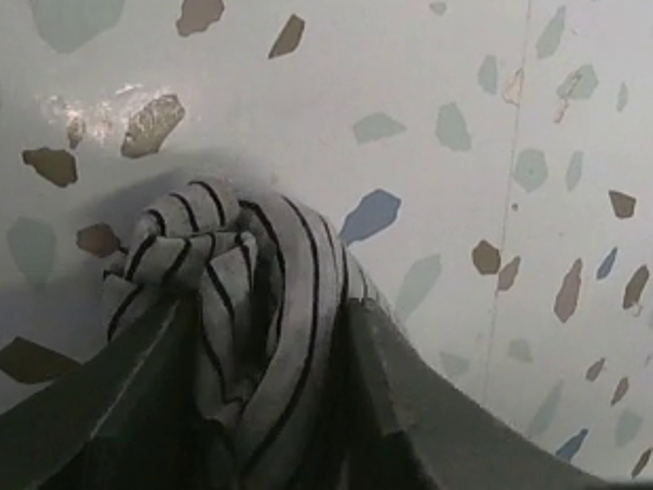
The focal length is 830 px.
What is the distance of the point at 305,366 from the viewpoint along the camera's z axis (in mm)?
131

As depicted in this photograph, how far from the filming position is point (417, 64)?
0.18 meters

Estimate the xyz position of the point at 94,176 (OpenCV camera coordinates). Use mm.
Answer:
(-41, -12, 143)

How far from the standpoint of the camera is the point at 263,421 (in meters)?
0.13

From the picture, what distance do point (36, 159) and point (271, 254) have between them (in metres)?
0.04

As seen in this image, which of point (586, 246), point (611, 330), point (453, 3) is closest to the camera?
point (453, 3)

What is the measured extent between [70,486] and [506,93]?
15.8 cm

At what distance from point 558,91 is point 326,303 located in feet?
0.37

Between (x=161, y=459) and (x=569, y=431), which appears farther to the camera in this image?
(x=569, y=431)

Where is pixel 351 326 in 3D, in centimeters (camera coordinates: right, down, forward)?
(0.4, 1.2, 12.7)

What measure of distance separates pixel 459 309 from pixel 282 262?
0.09 metres

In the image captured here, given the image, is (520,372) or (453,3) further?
(520,372)

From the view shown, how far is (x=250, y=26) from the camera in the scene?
0.15m

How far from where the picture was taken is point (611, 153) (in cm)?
24.2

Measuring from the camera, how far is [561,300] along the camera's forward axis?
25.3 centimetres

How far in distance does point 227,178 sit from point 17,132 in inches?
1.67

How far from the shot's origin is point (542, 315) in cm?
24.9

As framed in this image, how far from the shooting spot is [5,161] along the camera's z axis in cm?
13.2

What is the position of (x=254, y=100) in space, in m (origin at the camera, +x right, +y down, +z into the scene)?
(-0.014, -0.028, 0.158)

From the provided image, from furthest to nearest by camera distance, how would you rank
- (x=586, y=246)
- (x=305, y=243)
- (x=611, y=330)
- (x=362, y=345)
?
(x=611, y=330)
(x=586, y=246)
(x=305, y=243)
(x=362, y=345)

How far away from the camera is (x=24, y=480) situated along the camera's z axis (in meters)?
0.07

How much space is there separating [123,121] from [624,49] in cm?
15.1

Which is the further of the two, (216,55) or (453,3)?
(453,3)
